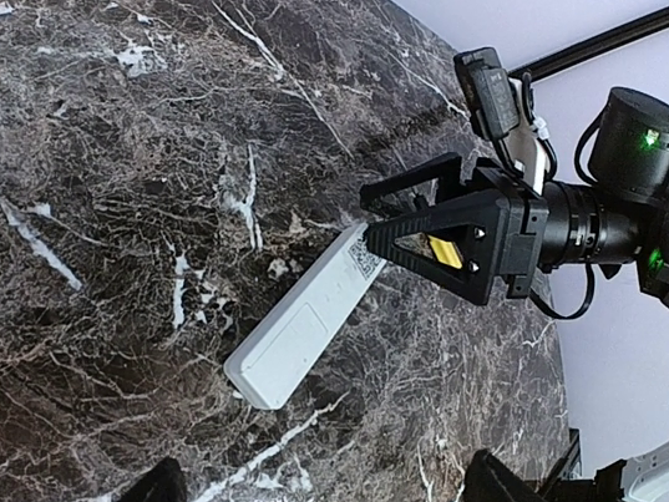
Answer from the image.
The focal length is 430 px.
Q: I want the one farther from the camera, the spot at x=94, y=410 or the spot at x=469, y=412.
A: the spot at x=469, y=412
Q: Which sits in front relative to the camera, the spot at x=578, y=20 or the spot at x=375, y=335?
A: the spot at x=375, y=335
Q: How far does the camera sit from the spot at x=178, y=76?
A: 24.2cm
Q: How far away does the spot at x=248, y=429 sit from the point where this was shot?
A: 22.1cm
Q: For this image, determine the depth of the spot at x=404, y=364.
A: 33.5cm
